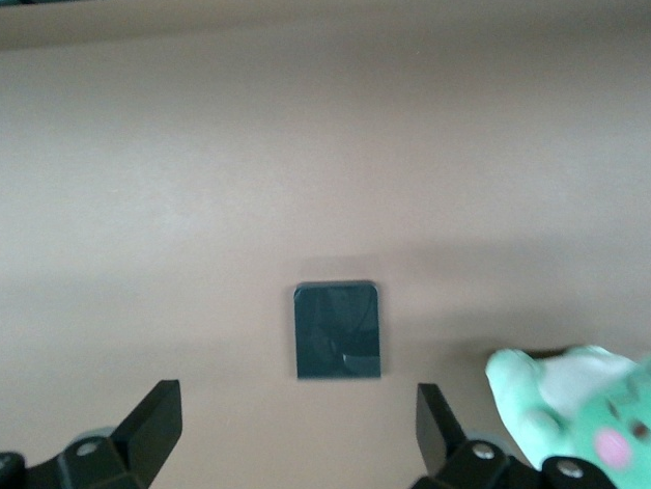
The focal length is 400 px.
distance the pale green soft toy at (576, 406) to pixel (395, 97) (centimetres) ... 26.3
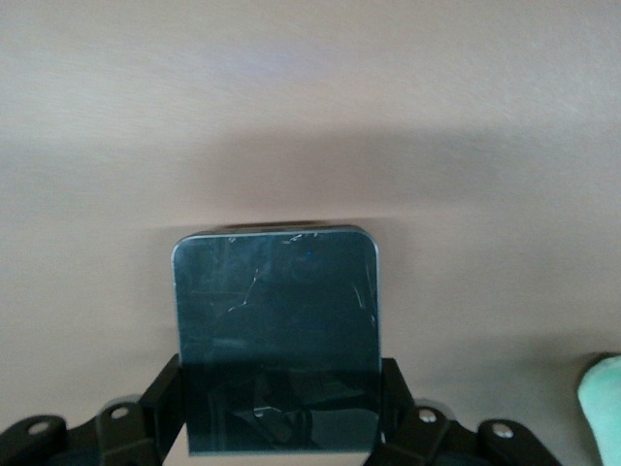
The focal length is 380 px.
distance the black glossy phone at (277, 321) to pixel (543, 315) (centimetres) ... 12.8
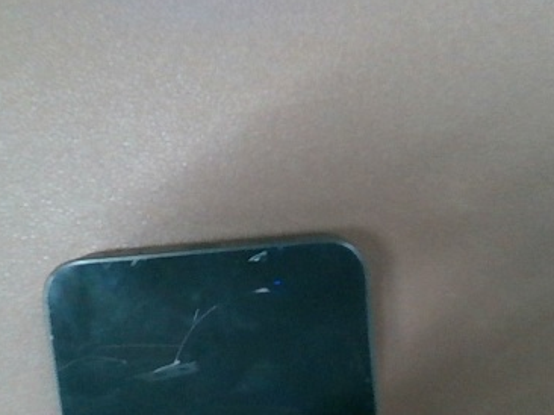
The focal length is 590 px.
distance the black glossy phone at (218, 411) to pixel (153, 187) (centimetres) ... 5.5
